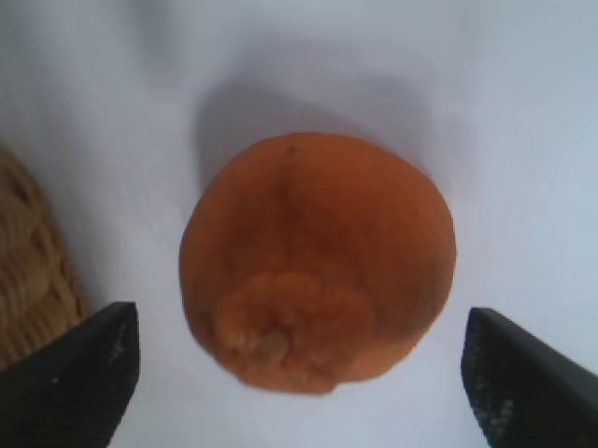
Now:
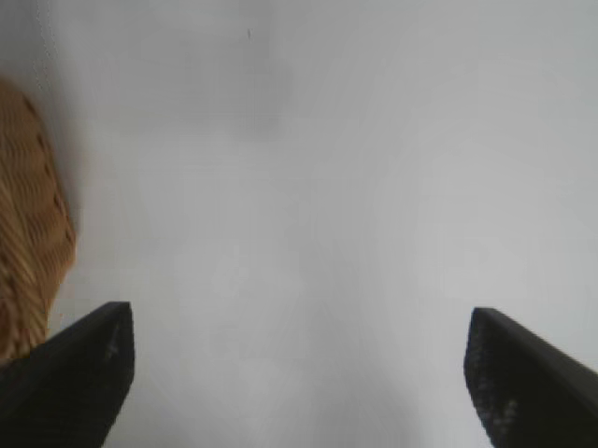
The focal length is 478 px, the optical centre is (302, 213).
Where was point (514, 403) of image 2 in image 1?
on the gripper
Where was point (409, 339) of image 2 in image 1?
out of view
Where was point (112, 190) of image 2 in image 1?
[182, 337]
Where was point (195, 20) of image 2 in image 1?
[305, 96]
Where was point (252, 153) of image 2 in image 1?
hidden
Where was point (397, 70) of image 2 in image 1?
out of view
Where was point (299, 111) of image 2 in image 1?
[479, 239]
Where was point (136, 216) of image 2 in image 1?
[217, 369]
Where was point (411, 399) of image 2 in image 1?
out of view
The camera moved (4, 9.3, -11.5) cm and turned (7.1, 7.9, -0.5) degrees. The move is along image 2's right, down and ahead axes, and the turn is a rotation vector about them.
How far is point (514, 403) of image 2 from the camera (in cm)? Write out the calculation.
Match in image 1: it moves with the camera, so can't triangulate
Depth by eye ≈ 10.0 cm
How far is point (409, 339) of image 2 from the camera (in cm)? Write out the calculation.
Match in image 1: out of view, so can't triangulate
Depth by eye ≈ 33.4 cm
